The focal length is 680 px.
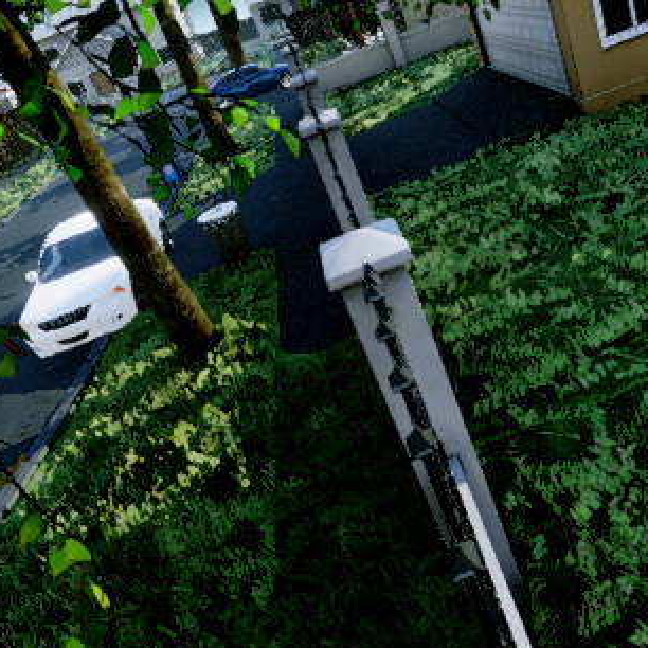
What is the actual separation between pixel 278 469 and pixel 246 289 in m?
4.17

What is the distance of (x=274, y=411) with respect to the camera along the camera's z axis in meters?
7.11

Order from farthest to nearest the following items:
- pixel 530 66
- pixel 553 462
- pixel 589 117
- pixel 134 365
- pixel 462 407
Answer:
pixel 530 66
pixel 589 117
pixel 134 365
pixel 462 407
pixel 553 462

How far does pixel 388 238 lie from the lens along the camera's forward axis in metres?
3.33

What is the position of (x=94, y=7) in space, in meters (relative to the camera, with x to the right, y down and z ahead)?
(-18.54, -26.02, 54.50)

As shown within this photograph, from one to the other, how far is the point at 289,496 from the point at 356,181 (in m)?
3.09

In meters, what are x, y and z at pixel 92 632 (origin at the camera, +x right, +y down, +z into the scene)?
(-0.53, 0.70, 1.76)

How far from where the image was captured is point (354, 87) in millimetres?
21627

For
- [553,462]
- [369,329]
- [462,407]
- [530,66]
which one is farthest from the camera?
[530,66]

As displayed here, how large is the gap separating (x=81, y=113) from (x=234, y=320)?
6700mm

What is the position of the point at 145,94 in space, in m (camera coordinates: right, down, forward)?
(-0.54, -0.72, 2.07)

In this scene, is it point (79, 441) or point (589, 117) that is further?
point (589, 117)

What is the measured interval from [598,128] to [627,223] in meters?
3.16

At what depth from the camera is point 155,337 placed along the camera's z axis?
1002 centimetres

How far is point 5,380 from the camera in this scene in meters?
11.1

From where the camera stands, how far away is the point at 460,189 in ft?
32.2

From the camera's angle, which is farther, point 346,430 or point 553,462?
point 346,430

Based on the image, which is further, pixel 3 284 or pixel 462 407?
pixel 3 284

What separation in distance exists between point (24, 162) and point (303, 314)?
33.9 meters

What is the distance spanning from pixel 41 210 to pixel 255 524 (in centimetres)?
2002

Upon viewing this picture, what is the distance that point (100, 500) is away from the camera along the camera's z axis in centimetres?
703

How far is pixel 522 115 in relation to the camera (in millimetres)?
11448

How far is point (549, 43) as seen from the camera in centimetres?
1105
